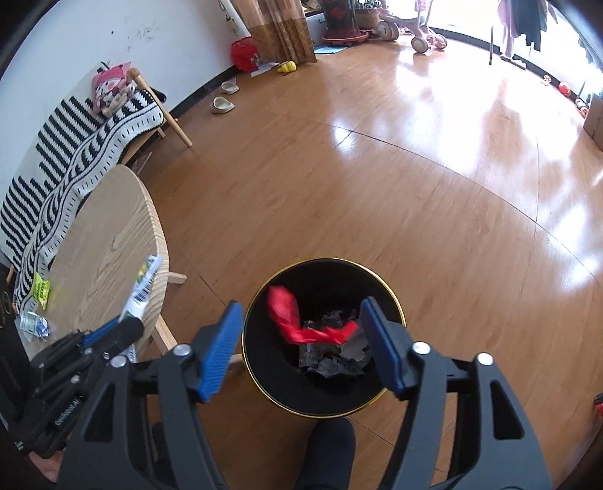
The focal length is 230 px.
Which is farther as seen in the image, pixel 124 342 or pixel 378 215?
pixel 378 215

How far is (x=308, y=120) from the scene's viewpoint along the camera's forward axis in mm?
972

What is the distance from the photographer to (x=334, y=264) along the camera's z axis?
0.36 metres

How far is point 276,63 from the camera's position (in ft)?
4.95

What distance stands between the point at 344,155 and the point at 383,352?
82.8cm

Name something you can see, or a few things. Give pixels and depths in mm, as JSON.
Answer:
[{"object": "black bin", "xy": [392, 301], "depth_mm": 307}]

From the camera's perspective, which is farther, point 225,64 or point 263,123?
point 225,64

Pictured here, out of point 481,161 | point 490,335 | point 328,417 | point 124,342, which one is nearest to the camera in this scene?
point 124,342

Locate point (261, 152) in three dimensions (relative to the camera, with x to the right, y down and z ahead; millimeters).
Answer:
(-177, -412, 942)

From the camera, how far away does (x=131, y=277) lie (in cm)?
20.5

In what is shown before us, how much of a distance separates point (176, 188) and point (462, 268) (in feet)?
4.08

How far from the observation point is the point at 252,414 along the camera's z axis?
19.40 inches

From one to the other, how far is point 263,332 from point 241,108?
1.36 m

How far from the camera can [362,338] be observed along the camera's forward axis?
45.5 cm

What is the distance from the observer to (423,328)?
486 millimetres

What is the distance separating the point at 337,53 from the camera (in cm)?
137.2

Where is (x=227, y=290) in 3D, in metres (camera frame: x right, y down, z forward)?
(-0.235, 0.134, 0.687)

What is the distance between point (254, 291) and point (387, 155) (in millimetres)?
650
